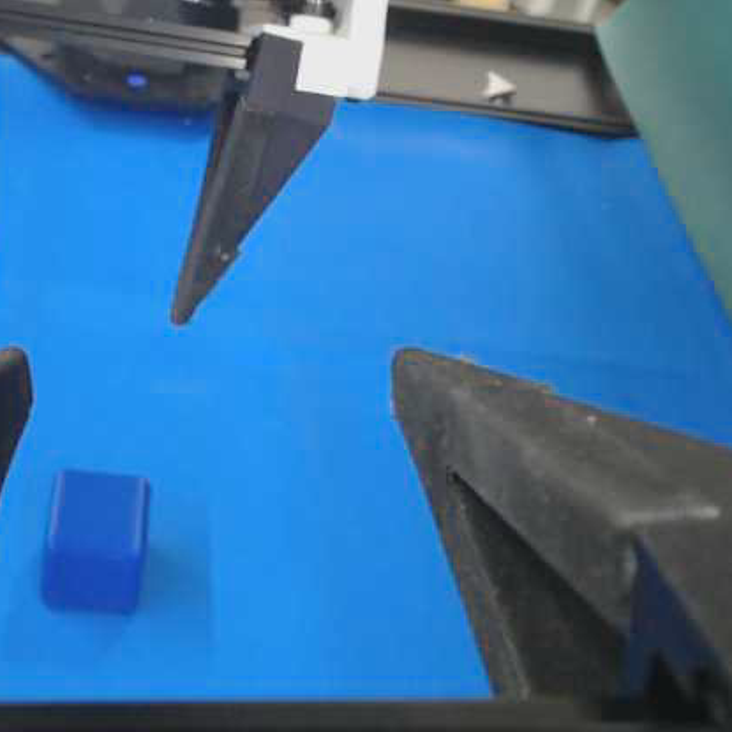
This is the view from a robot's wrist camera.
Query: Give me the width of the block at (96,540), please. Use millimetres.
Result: Just about 37 millimetres.
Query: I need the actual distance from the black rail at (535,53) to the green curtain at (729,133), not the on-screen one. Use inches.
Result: Approximately 8.7 inches.
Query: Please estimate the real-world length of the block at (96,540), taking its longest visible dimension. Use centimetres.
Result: I'd say 5.4 centimetres.
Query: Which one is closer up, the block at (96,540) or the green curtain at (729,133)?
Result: The nearer one is the block.
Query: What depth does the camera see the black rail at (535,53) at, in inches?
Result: 36.6 inches, roughly.
